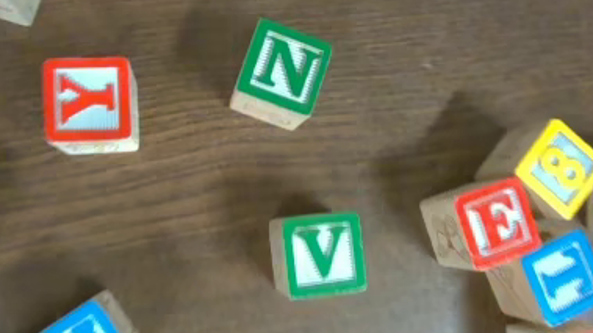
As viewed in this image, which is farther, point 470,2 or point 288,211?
point 470,2

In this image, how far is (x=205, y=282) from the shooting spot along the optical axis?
20.9 cm

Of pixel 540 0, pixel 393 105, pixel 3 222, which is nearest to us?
pixel 3 222

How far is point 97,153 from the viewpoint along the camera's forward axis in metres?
0.206

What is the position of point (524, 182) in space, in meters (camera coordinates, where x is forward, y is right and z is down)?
(0.209, 0.090, 0.007)

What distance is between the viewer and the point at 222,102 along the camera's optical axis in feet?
0.718

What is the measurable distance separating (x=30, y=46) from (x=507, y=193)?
0.202 metres

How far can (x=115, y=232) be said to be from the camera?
0.203 metres

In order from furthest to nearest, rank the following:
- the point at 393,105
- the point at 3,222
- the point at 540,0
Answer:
the point at 540,0
the point at 393,105
the point at 3,222

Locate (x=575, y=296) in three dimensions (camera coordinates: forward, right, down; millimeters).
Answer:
(208, 111, 52)

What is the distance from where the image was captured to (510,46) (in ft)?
0.821

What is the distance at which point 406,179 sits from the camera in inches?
9.13

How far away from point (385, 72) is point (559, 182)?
0.279ft

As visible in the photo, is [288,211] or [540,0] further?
[540,0]

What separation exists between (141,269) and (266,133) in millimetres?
78

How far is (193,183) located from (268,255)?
0.145 feet

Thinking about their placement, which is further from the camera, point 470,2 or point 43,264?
point 470,2

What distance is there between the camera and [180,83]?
216mm

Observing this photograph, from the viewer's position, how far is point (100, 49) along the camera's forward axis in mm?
210

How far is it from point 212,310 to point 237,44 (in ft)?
0.375

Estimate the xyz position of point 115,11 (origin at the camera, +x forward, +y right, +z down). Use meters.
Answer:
(0.213, -0.077, -0.066)

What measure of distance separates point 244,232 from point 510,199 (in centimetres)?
10.8

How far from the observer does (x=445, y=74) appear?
242 mm
